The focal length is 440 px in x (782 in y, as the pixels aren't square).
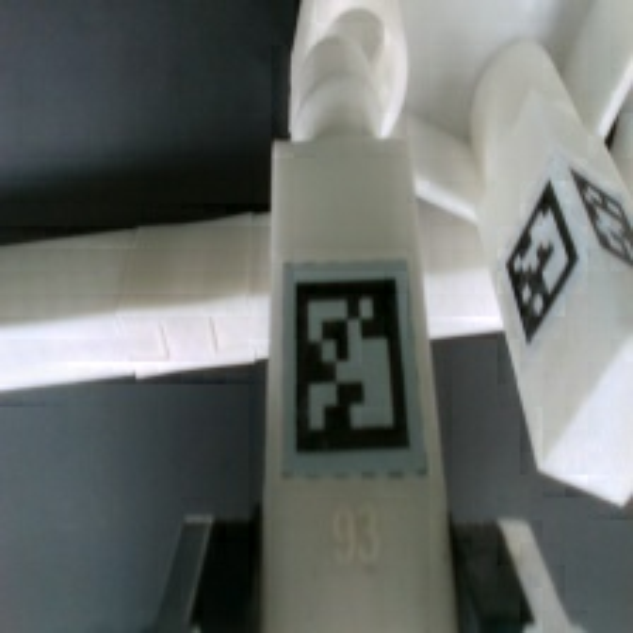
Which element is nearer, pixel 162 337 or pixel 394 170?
pixel 394 170

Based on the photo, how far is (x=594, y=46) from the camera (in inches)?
6.13

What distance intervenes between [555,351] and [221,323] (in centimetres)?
11.5

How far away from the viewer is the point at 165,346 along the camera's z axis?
17.6cm

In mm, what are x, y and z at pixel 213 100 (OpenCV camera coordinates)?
(-41, -46, 171)

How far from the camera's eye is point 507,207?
142mm

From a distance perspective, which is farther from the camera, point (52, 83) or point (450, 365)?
point (450, 365)

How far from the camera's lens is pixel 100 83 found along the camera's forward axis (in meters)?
0.17

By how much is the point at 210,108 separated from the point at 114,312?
0.06m

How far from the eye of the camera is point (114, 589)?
316 mm

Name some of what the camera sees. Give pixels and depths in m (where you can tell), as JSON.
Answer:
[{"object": "leg", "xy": [351, 354]}, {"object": "block", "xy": [566, 255], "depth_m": 0.116}]

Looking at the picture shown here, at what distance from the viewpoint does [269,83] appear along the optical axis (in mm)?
169

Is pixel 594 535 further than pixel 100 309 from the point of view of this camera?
Yes

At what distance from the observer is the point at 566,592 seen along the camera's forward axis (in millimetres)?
341

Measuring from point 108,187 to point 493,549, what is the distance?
0.556ft

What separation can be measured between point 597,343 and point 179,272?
14.5cm

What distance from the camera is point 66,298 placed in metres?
0.18

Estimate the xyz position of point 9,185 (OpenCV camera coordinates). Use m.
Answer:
(-0.128, -0.029, 0.184)
